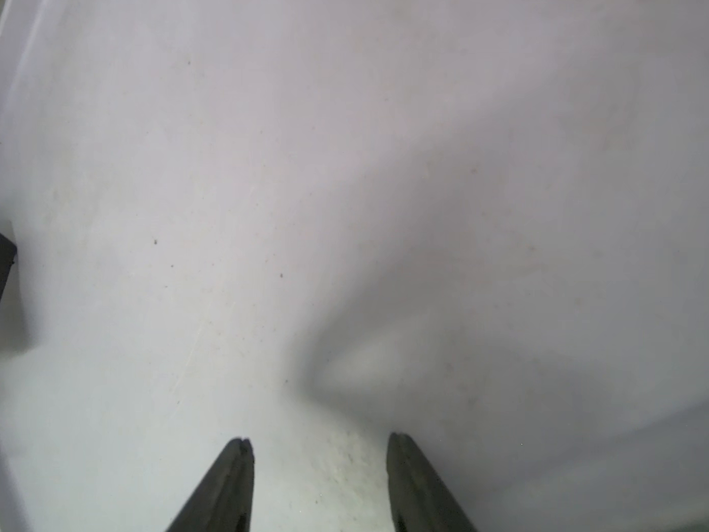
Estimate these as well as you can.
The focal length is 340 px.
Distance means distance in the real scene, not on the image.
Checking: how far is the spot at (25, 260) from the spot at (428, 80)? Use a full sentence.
The distance of the spot at (25, 260) from the spot at (428, 80) is about 0.222 meters.
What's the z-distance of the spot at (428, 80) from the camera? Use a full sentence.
The camera is separated from the spot at (428, 80) by 0.086 meters.
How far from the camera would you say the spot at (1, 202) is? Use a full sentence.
The camera is separated from the spot at (1, 202) by 0.179 meters.
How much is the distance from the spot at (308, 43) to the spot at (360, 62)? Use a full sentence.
In the real scene, the spot at (308, 43) and the spot at (360, 62) are separated by 0.018 meters, point to point.
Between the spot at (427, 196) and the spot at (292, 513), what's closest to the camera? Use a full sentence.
Weighing the spot at (427, 196) against the spot at (292, 513) for camera distance, the nearer is the spot at (427, 196).
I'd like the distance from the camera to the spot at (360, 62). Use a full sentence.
The estimated depth of the spot at (360, 62) from the camera is 0.092 meters.
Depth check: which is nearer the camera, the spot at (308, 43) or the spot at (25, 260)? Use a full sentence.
Between the spot at (308, 43) and the spot at (25, 260), the one that comes first in depth is the spot at (308, 43).
